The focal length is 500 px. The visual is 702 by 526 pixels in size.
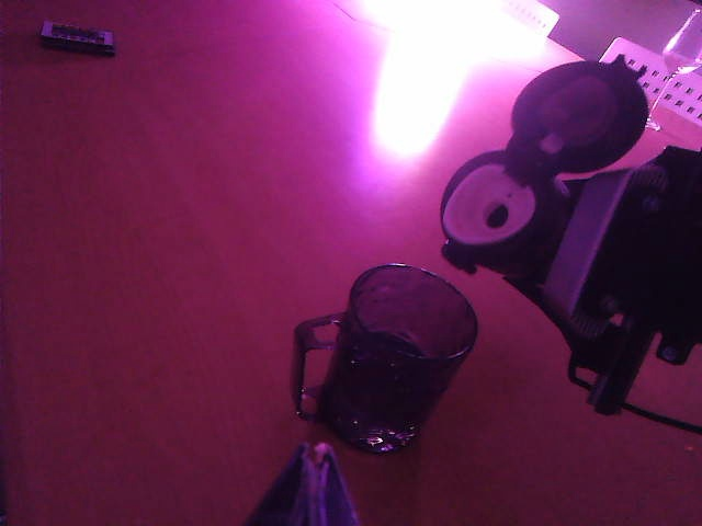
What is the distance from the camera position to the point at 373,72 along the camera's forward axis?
2.749 ft

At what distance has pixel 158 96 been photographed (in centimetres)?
58.4

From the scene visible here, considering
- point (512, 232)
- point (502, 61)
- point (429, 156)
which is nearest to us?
point (512, 232)

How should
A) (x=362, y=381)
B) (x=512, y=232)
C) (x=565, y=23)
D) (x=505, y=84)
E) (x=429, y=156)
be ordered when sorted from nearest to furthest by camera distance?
(x=512, y=232), (x=362, y=381), (x=429, y=156), (x=505, y=84), (x=565, y=23)

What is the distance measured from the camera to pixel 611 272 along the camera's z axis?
0.695 feet

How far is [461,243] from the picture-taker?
9.88 inches

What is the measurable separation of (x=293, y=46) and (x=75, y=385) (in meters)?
0.693

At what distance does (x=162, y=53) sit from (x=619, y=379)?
67.4 centimetres

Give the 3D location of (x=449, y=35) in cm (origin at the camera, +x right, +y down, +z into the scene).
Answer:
(20.5, -52.8, 115.3)

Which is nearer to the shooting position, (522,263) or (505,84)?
(522,263)

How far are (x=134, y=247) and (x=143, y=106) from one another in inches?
9.47

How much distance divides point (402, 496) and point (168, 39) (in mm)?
692

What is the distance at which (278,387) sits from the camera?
1.074 ft

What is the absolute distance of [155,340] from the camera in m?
0.331

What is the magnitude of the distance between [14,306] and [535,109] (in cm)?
33.6

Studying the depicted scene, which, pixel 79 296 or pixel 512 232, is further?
pixel 79 296

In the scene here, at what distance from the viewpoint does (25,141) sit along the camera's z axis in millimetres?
456

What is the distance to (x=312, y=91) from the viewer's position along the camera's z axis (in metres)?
0.710

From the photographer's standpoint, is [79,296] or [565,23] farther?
[565,23]

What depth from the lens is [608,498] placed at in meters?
0.327

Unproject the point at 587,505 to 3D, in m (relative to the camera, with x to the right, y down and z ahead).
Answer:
(0.145, 0.155, 0.320)

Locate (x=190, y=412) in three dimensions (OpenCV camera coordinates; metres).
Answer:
(-0.102, 0.089, 0.299)

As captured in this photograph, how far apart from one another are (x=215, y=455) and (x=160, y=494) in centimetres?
3.4
